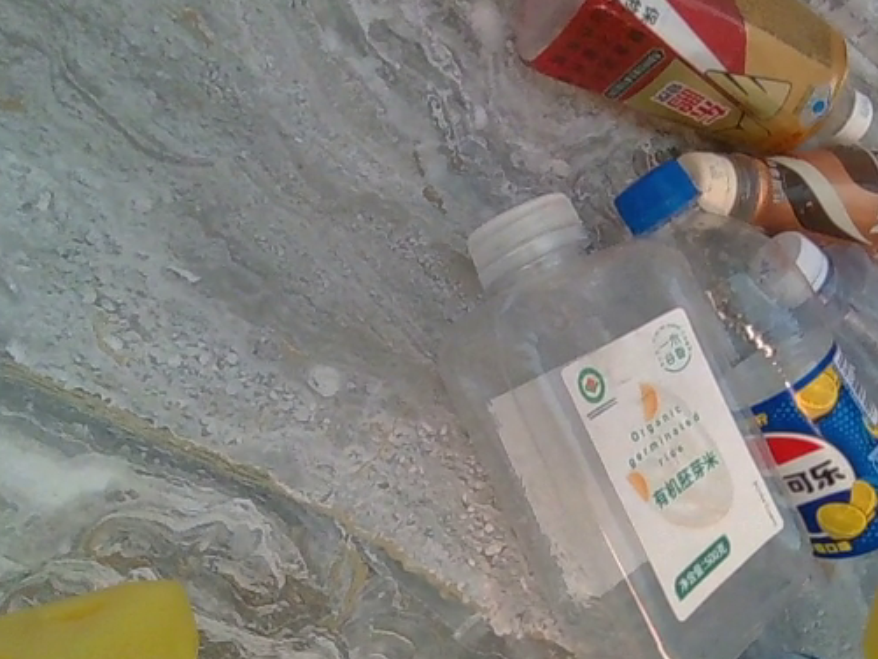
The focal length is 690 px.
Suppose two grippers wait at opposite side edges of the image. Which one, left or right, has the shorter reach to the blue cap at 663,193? right
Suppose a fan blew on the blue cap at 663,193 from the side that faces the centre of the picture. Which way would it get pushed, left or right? right
